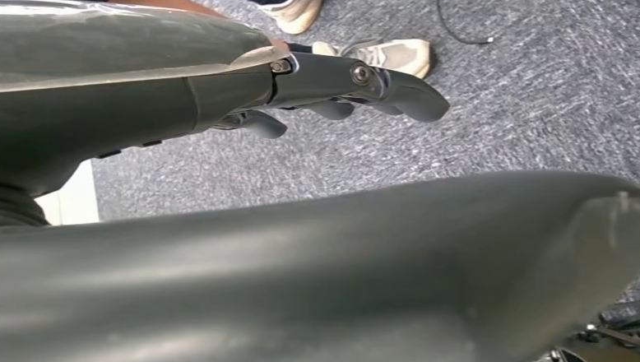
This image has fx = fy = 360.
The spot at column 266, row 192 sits 744mm from the camera.
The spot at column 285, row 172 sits 718mm from the camera.
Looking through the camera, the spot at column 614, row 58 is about 450mm away.
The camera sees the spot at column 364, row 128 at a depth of 634mm.
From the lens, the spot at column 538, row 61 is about 493mm away.
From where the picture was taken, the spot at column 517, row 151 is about 518mm away.
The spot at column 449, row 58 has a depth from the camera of 554mm.
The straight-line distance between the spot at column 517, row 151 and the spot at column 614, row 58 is 163mm.
